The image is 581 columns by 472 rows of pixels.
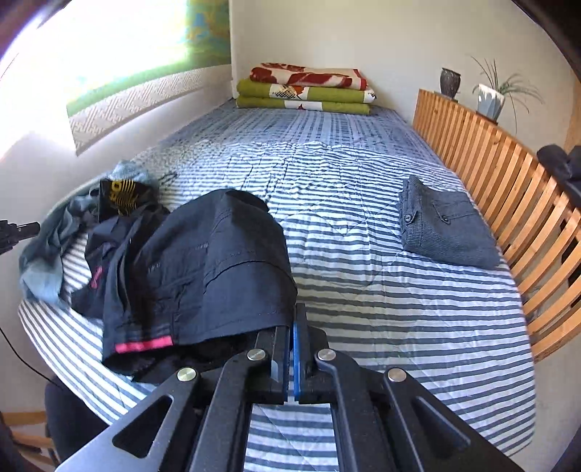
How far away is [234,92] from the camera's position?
5.498 feet

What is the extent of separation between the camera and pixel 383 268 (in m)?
0.360

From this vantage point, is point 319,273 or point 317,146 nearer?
point 319,273

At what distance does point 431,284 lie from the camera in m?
0.332

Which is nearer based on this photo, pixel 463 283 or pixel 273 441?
pixel 273 441

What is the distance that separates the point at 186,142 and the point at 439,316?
110.5 centimetres

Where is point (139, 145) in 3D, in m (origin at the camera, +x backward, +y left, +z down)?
(-0.824, 0.704, -0.518)

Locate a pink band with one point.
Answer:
(143, 344)

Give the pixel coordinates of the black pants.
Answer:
(203, 269)

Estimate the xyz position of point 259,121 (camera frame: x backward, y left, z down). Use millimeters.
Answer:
(-1056, 145, -701)

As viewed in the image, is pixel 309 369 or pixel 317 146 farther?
pixel 317 146

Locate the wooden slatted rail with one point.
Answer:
[508,189]

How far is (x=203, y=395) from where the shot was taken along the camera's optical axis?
0.217 ft

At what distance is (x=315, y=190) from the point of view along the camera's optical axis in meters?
0.523

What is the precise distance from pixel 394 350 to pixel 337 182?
1.398 feet

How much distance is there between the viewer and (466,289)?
0.318 m

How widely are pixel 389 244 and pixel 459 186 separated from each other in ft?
1.589

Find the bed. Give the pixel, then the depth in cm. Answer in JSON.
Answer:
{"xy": [363, 291], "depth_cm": 33.4}

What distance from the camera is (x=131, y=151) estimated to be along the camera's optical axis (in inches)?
30.78

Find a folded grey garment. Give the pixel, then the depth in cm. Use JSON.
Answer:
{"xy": [445, 225], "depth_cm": 36.6}

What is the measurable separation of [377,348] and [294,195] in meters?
0.372

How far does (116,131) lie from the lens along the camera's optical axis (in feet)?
2.134
